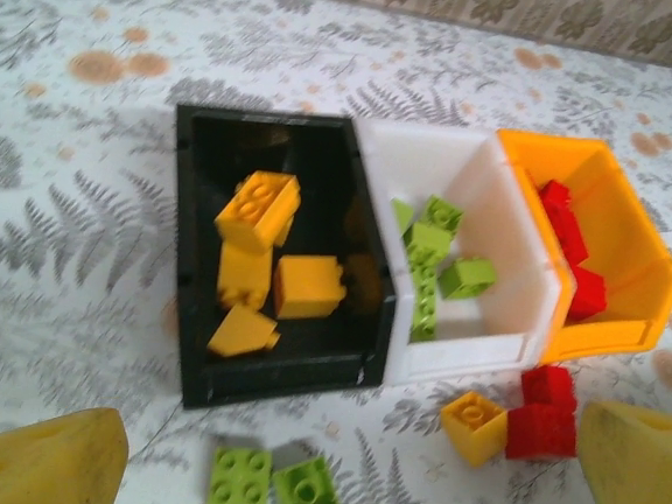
<question>which one closer to camera, the orange bin at [630, 242] or the white bin at [468, 354]?</question>
<answer>the white bin</answer>
<question>which one closer to camera, the spot at pixel [196, 406] or the tabletop at [69, 271]?</question>
<answer>the spot at pixel [196, 406]</answer>
<question>which one closer to camera, the spot at pixel [271, 160] or the spot at pixel [665, 62]?</question>
<answer>the spot at pixel [271, 160]</answer>
<question>which one closer to camera, the spot at pixel [230, 23] or the spot at pixel [348, 398]?</question>
<answer>the spot at pixel [348, 398]</answer>
<question>Where along the depth axis is the spot at pixel [609, 172], counting from the camera in inches?</question>
<answer>15.3 in</answer>
<question>What depth would a depth sensor at the camera report for the spot at pixel [461, 144] in inches?</question>
<answer>14.0 in</answer>
<question>what is distance between the tabletop at [69, 271] and the orange bin at [630, 242]
I need it in inches.</question>
<answer>16.7 in</answer>
